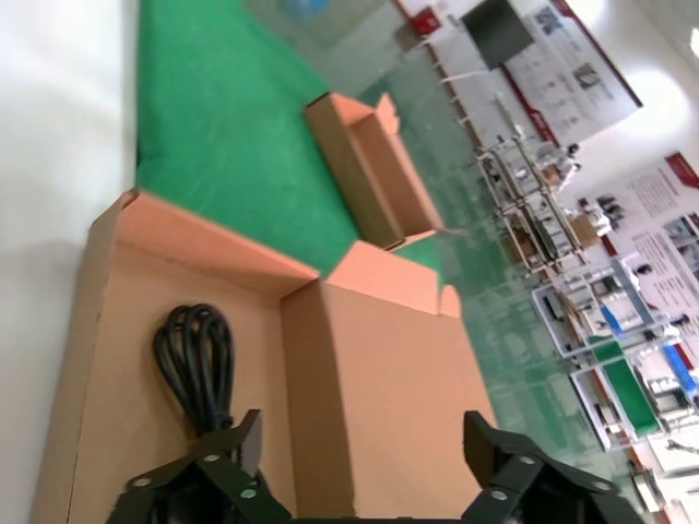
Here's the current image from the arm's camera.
**Question:** What is the depth value of point x=452, y=133, in meters?
**Answer:** I'd say 5.36m.

**Question:** Verify: point x=451, y=201 has smaller depth from the camera than point x=25, y=364.
**Answer:** no

**Question:** Which is nearer in depth, point x=511, y=236 or point x=50, y=159?
**Answer:** Looks like point x=50, y=159.

**Question:** What's the camera's distance to point x=199, y=59, in meters?
**Answer:** Roughly 0.48m from the viewpoint.

**Question:** Along the viewing direction, how far away is point x=450, y=260, in meters?
**Answer:** It's about 3.09m away.

**Question:** How long would a straight line from point x=452, y=133 to point x=50, y=159 be, in meters?
**Answer:** 5.52m

**Question:** distance from point x=511, y=236 to point x=450, y=260, in meters?
**Answer:** That's roughly 2.44m.

